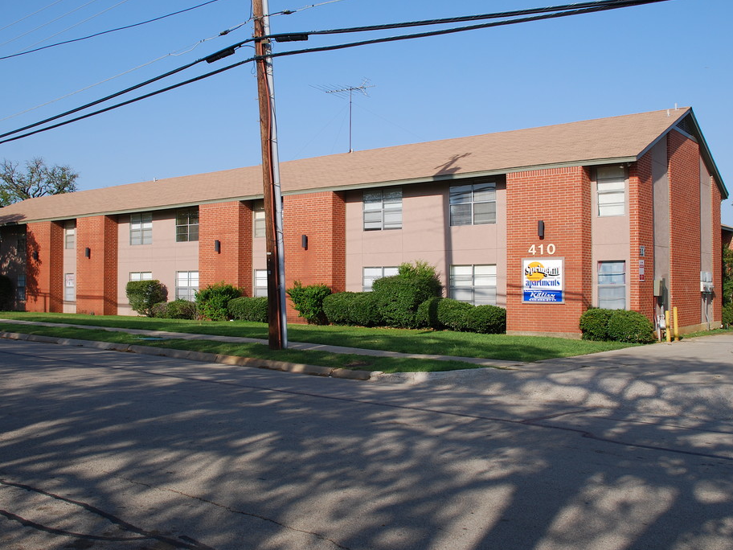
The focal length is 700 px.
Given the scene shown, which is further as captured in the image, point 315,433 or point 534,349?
point 534,349

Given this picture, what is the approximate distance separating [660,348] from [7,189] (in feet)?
233

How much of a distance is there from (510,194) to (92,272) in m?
22.7

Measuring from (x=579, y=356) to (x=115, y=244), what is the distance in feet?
87.1

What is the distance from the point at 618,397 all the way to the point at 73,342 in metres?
15.4

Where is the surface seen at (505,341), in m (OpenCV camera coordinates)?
(3.75, 1.78, 18.98)

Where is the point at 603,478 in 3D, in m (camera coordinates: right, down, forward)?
(2.09, 1.79, 6.24)

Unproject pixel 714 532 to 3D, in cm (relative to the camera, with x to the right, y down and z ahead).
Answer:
(240, 177, 487)

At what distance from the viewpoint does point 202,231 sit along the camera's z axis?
3127 centimetres

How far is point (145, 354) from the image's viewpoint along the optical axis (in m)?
17.7

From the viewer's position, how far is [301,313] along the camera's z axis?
88.8 ft

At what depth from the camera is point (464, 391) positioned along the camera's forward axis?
466 inches

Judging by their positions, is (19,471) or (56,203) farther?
(56,203)

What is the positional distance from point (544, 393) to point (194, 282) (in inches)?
925

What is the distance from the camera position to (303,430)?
812cm

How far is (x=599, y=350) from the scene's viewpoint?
57.7 ft

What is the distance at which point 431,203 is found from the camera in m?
25.3

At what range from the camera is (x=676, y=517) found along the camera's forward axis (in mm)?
5180

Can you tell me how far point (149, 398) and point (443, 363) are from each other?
6174mm

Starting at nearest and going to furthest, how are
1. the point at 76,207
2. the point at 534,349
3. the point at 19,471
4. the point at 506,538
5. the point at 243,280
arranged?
the point at 506,538 < the point at 19,471 < the point at 534,349 < the point at 243,280 < the point at 76,207

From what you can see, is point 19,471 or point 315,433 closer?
point 19,471

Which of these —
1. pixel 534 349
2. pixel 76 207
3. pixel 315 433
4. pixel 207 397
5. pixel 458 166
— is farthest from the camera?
pixel 76 207

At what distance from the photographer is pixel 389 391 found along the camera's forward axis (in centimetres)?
1181
